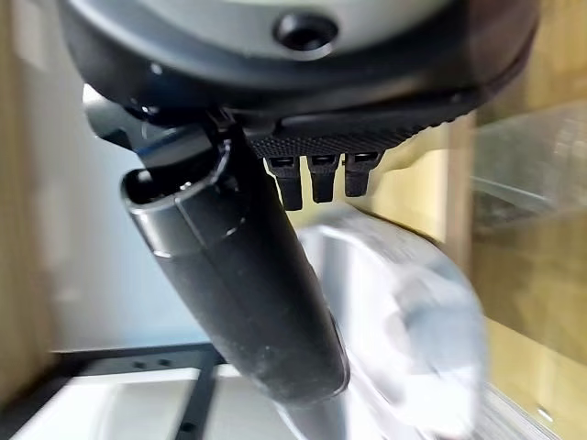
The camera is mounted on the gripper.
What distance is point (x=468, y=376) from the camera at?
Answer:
around 116 mm
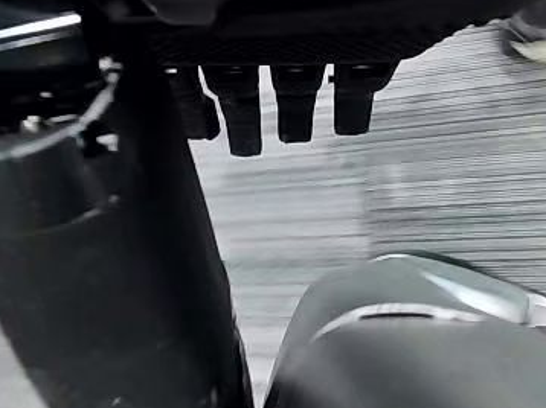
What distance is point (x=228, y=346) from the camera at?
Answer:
around 92 mm
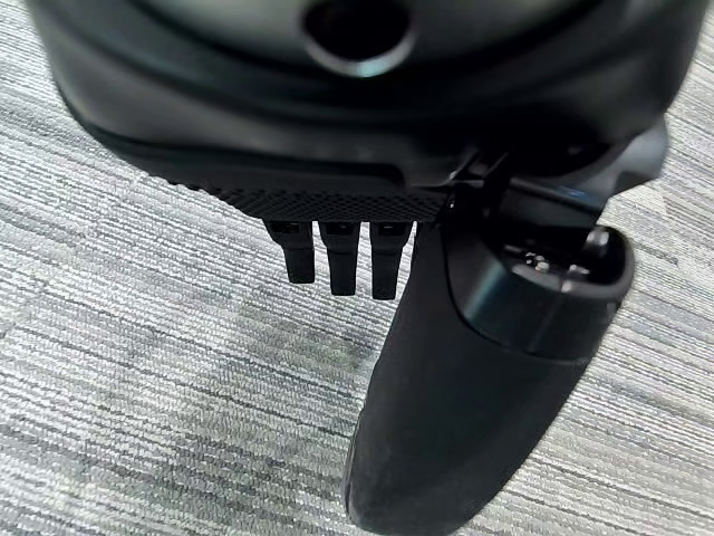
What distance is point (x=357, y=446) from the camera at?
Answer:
around 103 mm
